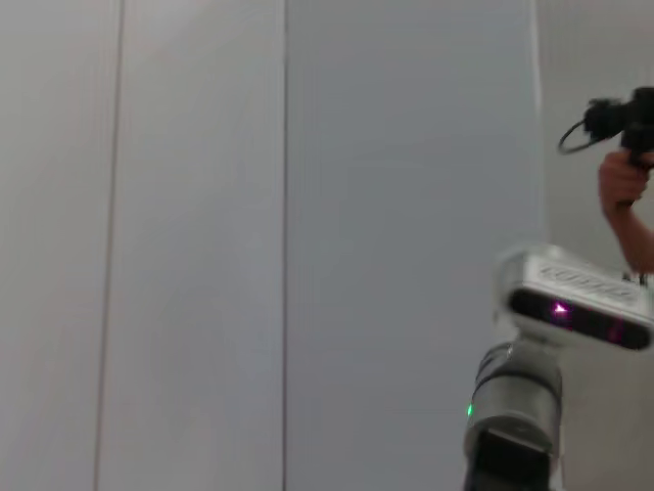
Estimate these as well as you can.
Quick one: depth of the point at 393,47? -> 96.2 centimetres.
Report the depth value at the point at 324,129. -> 99.0 centimetres.
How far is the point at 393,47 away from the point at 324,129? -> 16.2 centimetres.
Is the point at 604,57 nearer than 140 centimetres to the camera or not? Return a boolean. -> False
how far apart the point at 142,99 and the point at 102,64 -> 6.4 centimetres.
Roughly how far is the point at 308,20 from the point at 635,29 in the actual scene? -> 124.3 centimetres.
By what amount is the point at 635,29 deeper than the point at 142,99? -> 114.1 centimetres.
